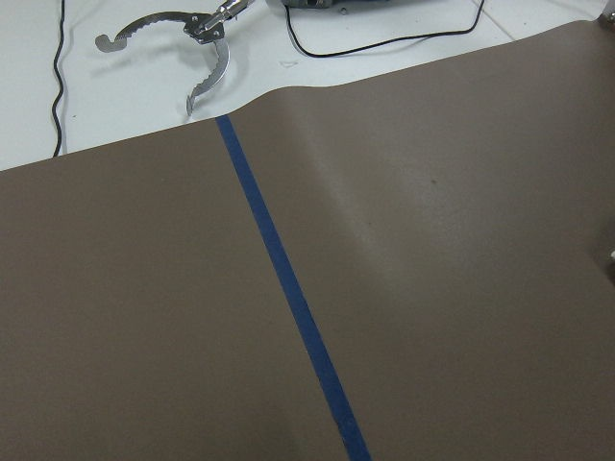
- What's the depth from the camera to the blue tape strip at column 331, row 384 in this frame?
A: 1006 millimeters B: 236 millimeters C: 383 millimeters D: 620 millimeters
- B: 236 millimeters
